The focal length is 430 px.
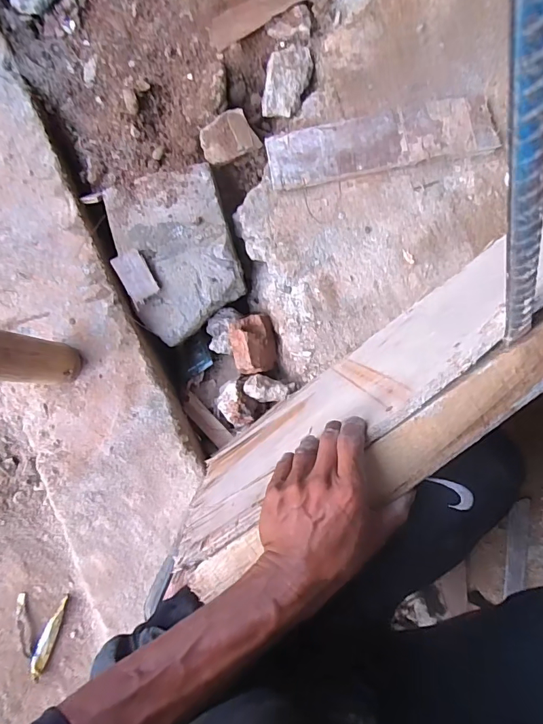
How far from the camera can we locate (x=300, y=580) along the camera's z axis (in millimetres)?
343

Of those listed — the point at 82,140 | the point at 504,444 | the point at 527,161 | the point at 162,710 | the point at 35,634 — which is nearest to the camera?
the point at 527,161

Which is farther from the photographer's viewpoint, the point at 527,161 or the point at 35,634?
the point at 35,634

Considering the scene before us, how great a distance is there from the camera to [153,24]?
32.54 inches

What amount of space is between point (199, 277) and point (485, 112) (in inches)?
22.28

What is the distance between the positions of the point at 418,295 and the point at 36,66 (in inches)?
32.35

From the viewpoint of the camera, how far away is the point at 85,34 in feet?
2.71

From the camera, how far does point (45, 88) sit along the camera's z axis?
810 mm

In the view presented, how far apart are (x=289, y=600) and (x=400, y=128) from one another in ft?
2.43

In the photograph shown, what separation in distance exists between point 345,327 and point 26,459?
58.5cm

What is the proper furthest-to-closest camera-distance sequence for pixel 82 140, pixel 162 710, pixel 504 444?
pixel 82 140, pixel 504 444, pixel 162 710

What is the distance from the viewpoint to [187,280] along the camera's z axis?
0.76 m

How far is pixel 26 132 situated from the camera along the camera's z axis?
0.77 metres

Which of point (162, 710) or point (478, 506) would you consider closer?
point (162, 710)

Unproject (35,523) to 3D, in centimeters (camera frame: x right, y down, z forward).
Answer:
(-39.2, 26.9, 72.0)

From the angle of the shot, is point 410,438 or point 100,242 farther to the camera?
point 100,242

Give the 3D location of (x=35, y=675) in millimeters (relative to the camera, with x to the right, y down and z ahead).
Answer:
(-372, 494, 682)

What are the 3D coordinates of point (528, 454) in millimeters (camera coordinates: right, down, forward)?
(414, 149, 697)

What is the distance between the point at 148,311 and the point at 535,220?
62.0cm

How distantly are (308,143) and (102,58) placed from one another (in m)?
0.44

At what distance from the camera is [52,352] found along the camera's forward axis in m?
0.62

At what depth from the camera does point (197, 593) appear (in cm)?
39.6

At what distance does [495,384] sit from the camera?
38.4cm
